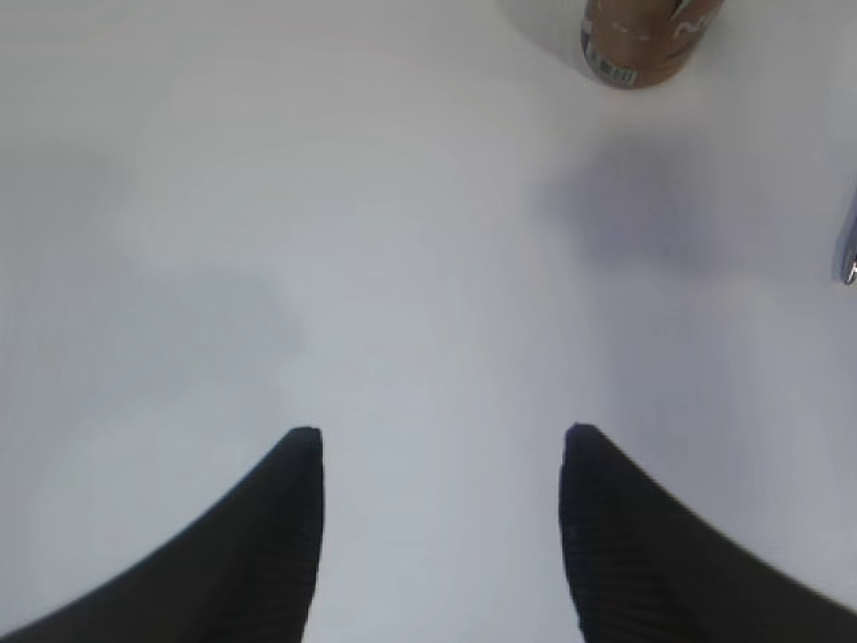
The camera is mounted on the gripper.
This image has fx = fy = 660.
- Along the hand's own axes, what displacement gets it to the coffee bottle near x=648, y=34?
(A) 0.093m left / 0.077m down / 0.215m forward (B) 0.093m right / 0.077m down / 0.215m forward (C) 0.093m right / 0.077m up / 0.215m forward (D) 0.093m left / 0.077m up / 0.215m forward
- (C) 0.093m right / 0.077m up / 0.215m forward
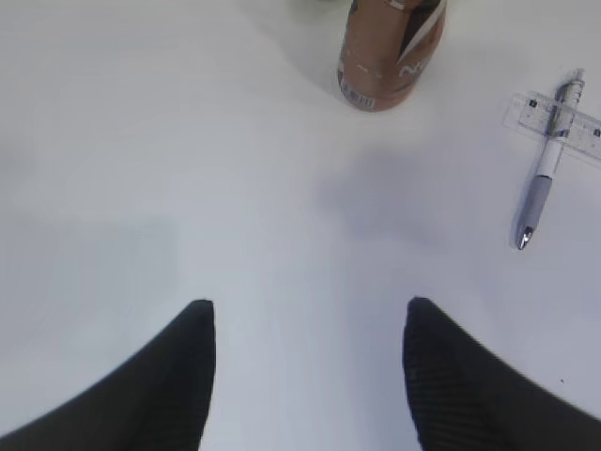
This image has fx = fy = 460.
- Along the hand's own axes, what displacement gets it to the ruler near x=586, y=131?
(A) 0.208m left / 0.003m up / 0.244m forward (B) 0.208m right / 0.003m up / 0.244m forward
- (B) 0.208m right / 0.003m up / 0.244m forward
